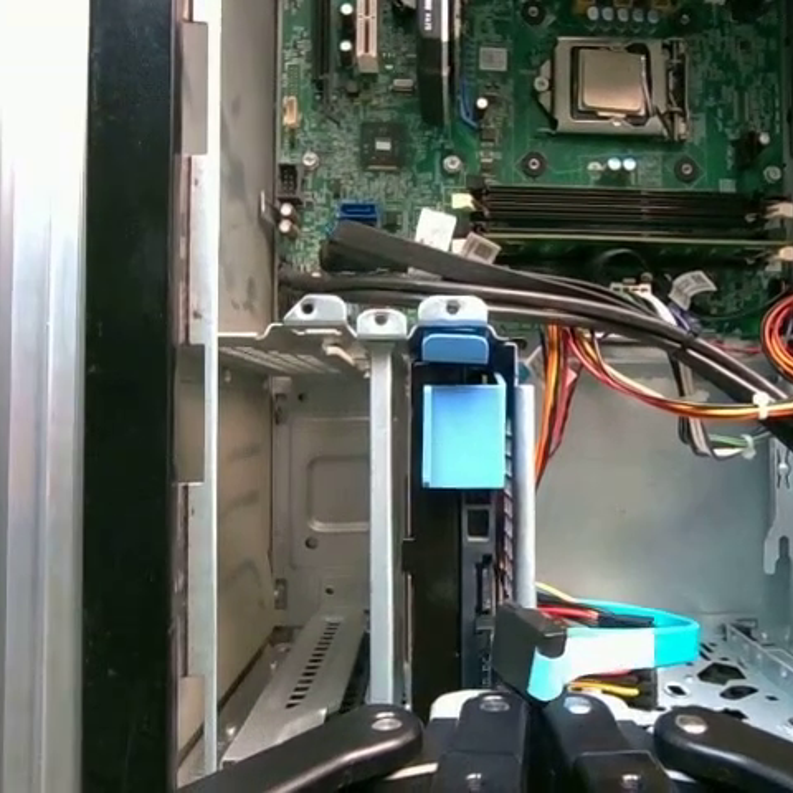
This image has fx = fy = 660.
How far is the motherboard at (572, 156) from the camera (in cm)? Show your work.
True span ≈ 24.4 cm
Edges: (278, 156), (783, 156)
Apparent span = 783 - 278 = 505 px
Distance = focal length * true span / apparent span = 660 * 24.4 / 505 = 31.9 cm
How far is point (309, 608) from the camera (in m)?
0.309
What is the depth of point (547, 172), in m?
0.310
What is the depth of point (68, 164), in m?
0.313
